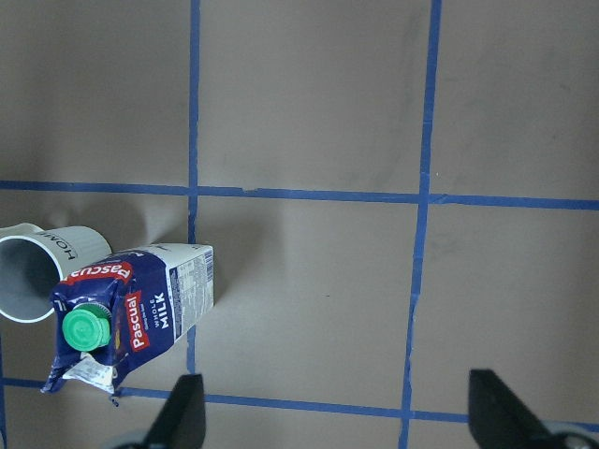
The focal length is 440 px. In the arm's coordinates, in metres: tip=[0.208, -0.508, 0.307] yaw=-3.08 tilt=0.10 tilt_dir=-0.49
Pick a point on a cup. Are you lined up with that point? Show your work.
Cup: pixel (38, 257)
Spot straight below the gripper: (339, 261)
Offset right in the picture: about -0.323 m
Offset up in the picture: about 0.011 m
Picture right, in the arm's axes = (cos(yaw), sin(yaw)) = (cos(-3.08), sin(-3.08)) = (-0.998, -0.062)
Picture up, in the arm's axes = (-sin(yaw), cos(yaw)) = (0.062, -0.998)
Move = offset right * picture right + offset up * picture up = -0.323 * (-0.998, -0.062) + 0.011 * (0.062, -0.998) = (0.323, 0.009) m
Target = tip + move = (0.208, -0.508) + (0.323, 0.009) = (0.531, -0.499) m
Length of the move = sqrt(0.323^2 + 0.009^2) = 0.323 m
Lined up (within 0.02 m)? 0.323 >= 0.02, so no
